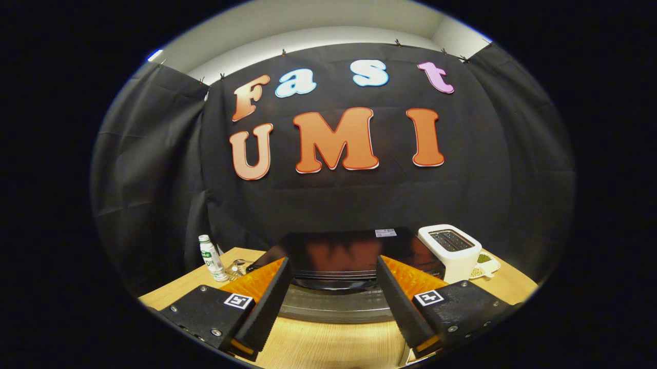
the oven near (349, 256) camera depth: 26.8cm
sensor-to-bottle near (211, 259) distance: 34.9cm
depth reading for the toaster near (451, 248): 27.1cm
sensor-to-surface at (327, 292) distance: 19.0cm
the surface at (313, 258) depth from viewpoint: 27.0cm
